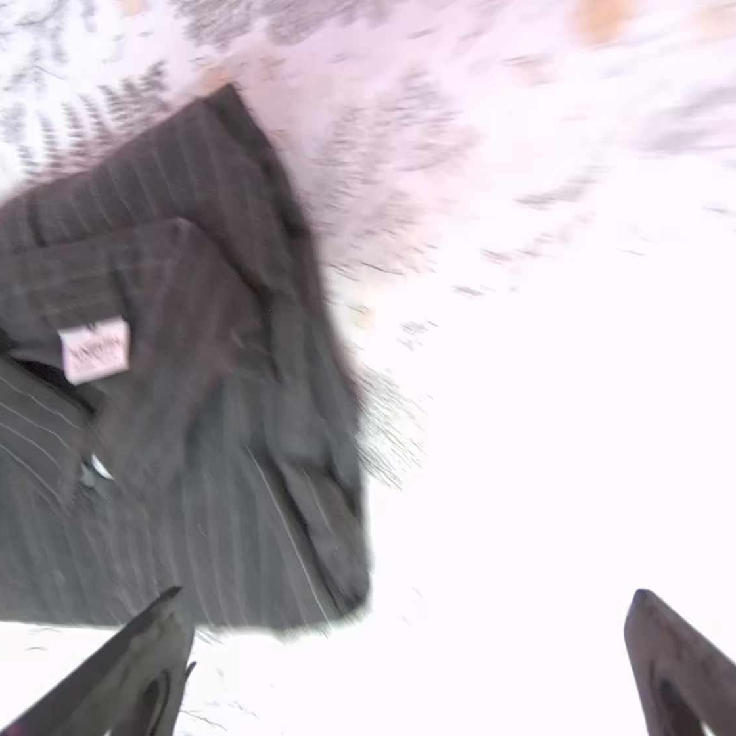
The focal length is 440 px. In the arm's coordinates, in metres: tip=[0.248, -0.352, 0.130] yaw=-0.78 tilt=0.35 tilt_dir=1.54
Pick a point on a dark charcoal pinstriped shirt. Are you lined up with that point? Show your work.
Dark charcoal pinstriped shirt: at (167, 238)
Going straight down, the gripper lands at: (469, 419)
Offset right in the image ≈ -0.128 m
Offset up in the image ≈ 0.078 m
Image right, in the arm's axes = (cos(yaw), sin(yaw)) = (cos(-0.78), sin(-0.78)) = (0.711, -0.703)
Image up, in the arm's axes = (-sin(yaw), cos(yaw)) = (0.703, 0.711)
Move = offset right × image right + offset up × image up = -0.128 × (0.711, -0.703) + 0.078 × (0.703, 0.711) = (-0.036, 0.145) m
Target = tip + move = (0.248, -0.352) + (-0.036, 0.145) = (0.212, -0.207) m
Length of the move = √((-0.036)² + 0.145²) = 0.149 m
Lined up (within 0.02 m)? 0.149 ≥ 0.02, so no
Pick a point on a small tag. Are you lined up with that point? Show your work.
Small tag: at (92, 345)
Going straight down, the gripper lands at: (469, 419)
Offset right in the image ≈ -0.163 m
Offset up in the image ≈ 0.034 m
Image right, in the arm's axes = (cos(yaw), sin(yaw)) = (cos(-0.78), sin(-0.78)) = (0.711, -0.703)
Image up, in the arm's axes = (-sin(yaw), cos(yaw)) = (0.703, 0.711)
Move = offset right × image right + offset up × image up = -0.163 × (0.711, -0.703) + 0.034 × (0.703, 0.711) = (-0.092, 0.139) m
Target = tip + move = (0.248, -0.352) + (-0.092, 0.139) = (0.156, -0.213) m
Length of the move = √((-0.092)² + 0.139²) = 0.167 m
Lined up (within 0.02 m)? 0.167 ≥ 0.02, so no
